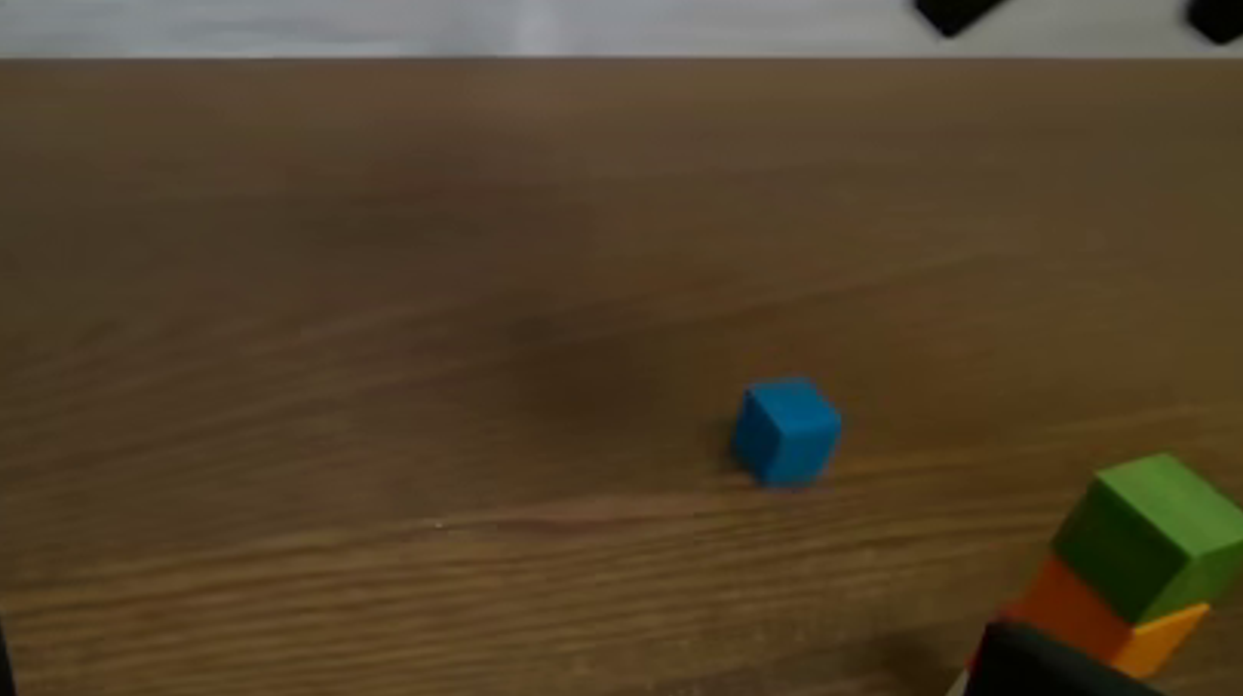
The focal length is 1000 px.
From the viewpoint of this photo, the orange cube at (1060, 605) is 25.5cm away.
Width-wise, the blue cube at (787, 421) comes in at 3.7cm.
The blue cube at (787, 421) is at a depth of 35.6cm.
The physical width of the green cube at (1155, 538) comes out to 3.8cm.
From the look of it, the green cube at (1155, 538) is 22.8cm from the camera.
